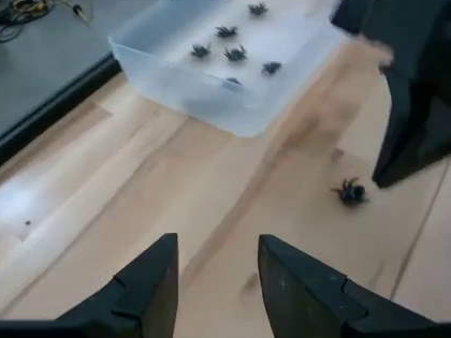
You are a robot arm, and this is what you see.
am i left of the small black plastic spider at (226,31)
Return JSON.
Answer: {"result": true}
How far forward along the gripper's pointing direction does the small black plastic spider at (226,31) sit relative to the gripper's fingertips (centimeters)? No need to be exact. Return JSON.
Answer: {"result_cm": 39}
